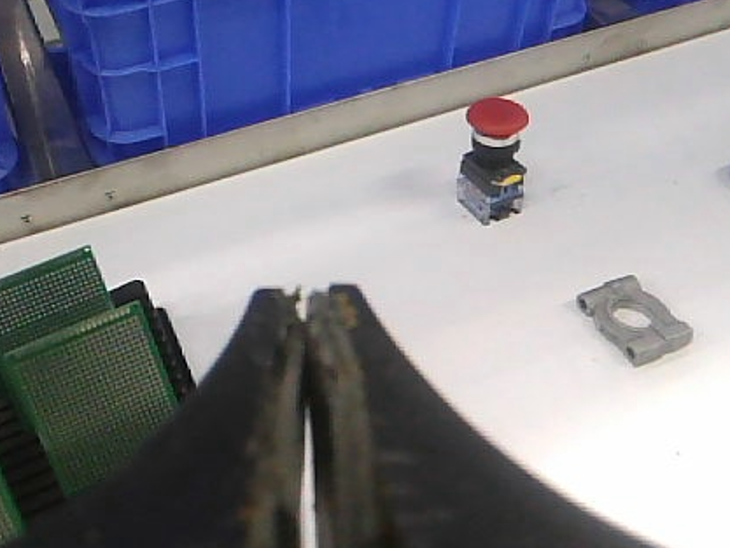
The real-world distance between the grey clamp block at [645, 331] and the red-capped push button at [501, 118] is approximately 145 mm.
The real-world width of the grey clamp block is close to 52 mm.
